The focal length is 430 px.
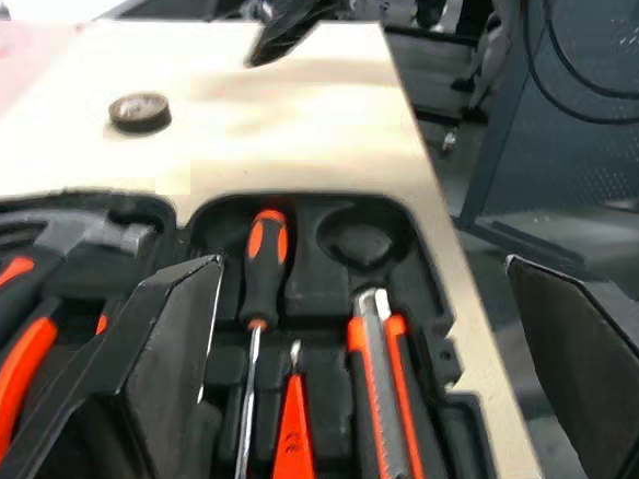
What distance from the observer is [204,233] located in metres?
0.27

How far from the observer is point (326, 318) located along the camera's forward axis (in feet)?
0.75

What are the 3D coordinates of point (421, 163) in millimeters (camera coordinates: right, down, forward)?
(81, -61, 344)

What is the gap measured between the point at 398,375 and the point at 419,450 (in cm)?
3.4

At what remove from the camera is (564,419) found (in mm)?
77

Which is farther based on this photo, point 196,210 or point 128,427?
point 196,210

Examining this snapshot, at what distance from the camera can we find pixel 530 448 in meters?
0.19

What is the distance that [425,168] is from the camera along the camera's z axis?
340 millimetres

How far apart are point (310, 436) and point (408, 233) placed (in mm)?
135

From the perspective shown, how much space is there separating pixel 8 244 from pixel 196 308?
0.761ft

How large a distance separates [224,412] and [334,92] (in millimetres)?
323

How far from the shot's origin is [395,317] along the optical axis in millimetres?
222

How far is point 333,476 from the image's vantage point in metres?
0.18

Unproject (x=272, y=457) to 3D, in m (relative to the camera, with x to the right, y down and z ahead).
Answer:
(-0.019, 0.089, 0.175)

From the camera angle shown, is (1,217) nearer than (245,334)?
No

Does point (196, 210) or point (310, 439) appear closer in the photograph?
point (310, 439)

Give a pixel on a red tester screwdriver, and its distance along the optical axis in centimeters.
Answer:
[294, 423], 18.1 centimeters

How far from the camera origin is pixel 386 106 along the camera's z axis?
407mm
